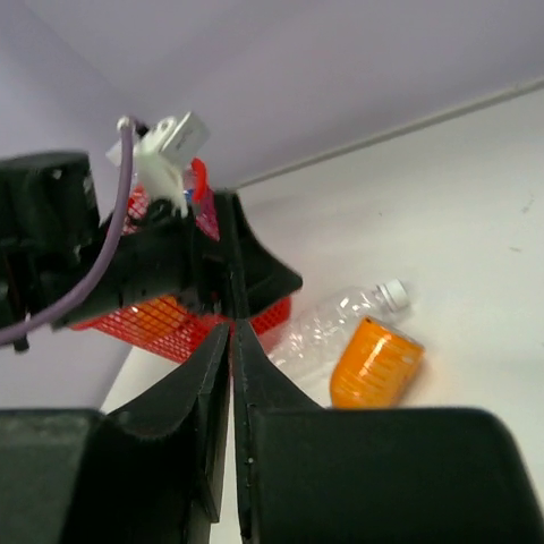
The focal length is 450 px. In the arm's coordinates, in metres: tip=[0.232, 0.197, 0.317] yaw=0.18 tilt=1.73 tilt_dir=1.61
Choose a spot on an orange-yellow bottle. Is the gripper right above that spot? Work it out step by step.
Orange-yellow bottle: at (377, 365)
Going straight down, the gripper lands: below the image
Gap right in the image ≈ -0.036 m
Gap up in the image ≈ 0.154 m
Image right, in the arm's axes = (cos(yaw), sin(yaw)) = (cos(0.18), sin(0.18)) = (0.984, 0.179)
Image up, in the arm's axes = (-sin(yaw), cos(yaw)) = (-0.179, 0.984)
Move = gap right × image right + gap up × image up = -0.036 × (0.984, 0.179) + 0.154 × (-0.179, 0.984) = (-0.063, 0.145) m
New position = tip + move = (0.232, 0.197) + (-0.063, 0.145) = (0.169, 0.342) m
Distance to move = √((-0.063)² + 0.145²) = 0.158 m
Lined up (within 0.02 m)? 0.158 ≥ 0.02, so no
